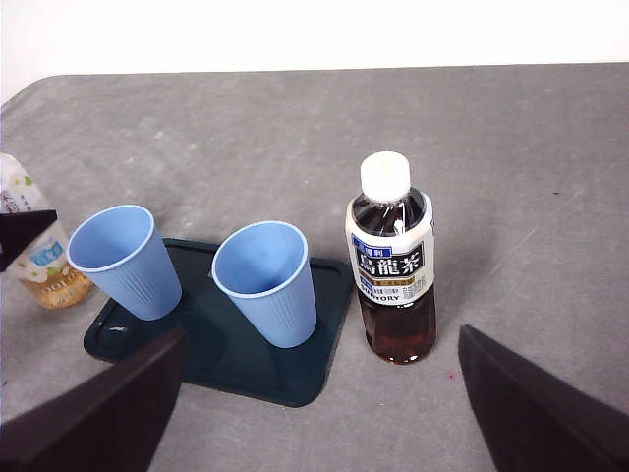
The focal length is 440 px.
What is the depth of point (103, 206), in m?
0.617
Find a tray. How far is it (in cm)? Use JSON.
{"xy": [232, 359], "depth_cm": 42.8}
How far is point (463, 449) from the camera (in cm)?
34.9
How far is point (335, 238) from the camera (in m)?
0.513
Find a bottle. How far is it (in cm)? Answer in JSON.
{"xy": [389, 225], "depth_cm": 28.1}
